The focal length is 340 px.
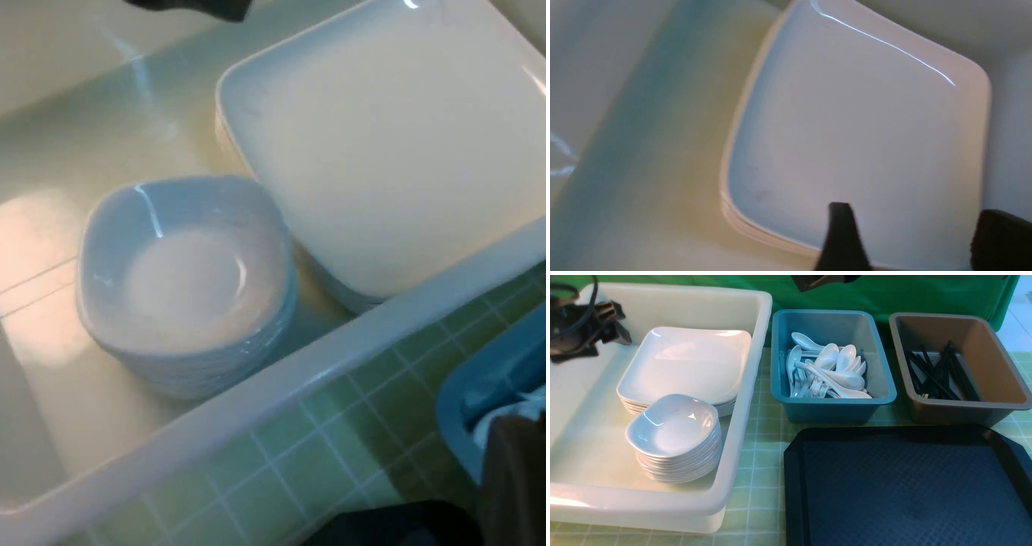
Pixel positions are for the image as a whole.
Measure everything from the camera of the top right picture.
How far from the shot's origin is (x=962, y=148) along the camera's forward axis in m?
0.329

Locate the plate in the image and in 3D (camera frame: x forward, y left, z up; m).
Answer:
(851, 124), at (0.301, -0.052, 0.013)

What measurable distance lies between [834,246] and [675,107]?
241 mm

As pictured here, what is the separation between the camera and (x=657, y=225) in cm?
26.4

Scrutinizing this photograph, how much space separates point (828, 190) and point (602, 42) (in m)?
0.224

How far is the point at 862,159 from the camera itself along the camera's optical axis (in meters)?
0.298

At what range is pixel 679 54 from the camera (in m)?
0.306

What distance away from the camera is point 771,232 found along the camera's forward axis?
241 millimetres

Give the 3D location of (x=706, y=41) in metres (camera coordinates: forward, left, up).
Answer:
(0.319, 0.080, 0.092)

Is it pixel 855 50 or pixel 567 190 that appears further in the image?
pixel 855 50

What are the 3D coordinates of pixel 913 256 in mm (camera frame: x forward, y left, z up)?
(285, -101, -97)

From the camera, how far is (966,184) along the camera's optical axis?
31.8 centimetres

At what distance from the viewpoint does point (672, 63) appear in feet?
0.991

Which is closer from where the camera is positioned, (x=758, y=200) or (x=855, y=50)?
(x=758, y=200)

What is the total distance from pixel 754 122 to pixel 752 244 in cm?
10.2

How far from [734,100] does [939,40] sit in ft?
0.714

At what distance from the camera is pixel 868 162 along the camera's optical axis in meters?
0.298
